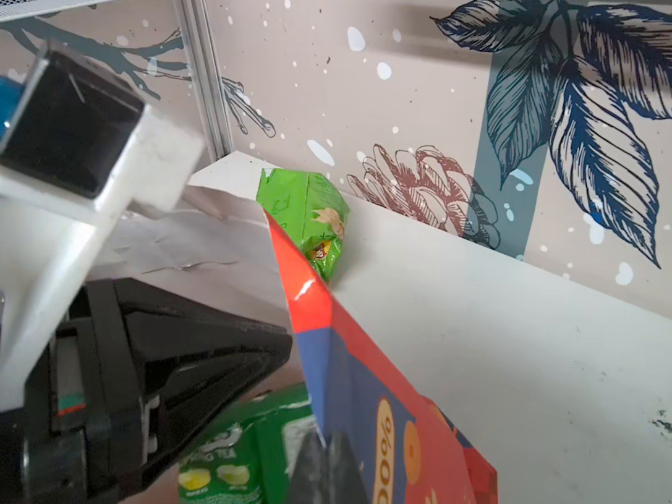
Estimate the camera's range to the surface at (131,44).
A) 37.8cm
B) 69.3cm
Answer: B
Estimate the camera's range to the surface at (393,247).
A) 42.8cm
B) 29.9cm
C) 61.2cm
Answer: C
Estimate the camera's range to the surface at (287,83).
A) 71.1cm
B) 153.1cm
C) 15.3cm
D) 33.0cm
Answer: A
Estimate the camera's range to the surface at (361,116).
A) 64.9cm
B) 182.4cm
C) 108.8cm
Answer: A
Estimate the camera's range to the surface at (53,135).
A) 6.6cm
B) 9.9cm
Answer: B
